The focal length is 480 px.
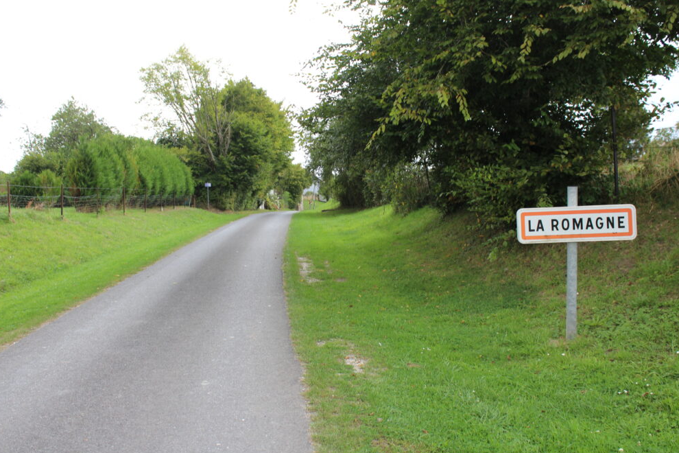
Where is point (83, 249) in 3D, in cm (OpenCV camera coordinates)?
(-826, 74, 1540)

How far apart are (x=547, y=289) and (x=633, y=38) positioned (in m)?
3.73

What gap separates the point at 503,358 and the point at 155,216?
25.6m

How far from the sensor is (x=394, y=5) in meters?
7.70

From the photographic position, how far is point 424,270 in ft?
34.7

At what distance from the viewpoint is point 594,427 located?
140 inches

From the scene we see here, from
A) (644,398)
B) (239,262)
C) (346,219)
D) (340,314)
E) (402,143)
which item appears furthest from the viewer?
(346,219)

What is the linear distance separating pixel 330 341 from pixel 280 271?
19.9 ft

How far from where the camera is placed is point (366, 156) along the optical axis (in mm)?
12454

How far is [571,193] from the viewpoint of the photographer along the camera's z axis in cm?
532

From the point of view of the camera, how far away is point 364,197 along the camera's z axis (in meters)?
33.4

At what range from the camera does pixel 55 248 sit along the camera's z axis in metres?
14.3

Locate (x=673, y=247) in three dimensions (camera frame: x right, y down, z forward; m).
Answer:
(4.47, 0.28, 6.32)

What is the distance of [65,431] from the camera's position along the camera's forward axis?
3.85 meters

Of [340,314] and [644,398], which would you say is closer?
[644,398]

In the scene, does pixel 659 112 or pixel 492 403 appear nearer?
pixel 492 403

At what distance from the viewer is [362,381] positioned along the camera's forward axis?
4.72 metres

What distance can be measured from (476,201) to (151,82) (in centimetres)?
4140

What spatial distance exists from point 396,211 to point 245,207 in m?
31.6

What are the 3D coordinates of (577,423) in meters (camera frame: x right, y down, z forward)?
(1.81, 1.50, 3.62)

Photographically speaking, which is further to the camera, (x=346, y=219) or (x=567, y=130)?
(x=346, y=219)

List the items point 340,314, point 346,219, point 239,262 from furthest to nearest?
point 346,219, point 239,262, point 340,314

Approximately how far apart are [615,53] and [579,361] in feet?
17.1
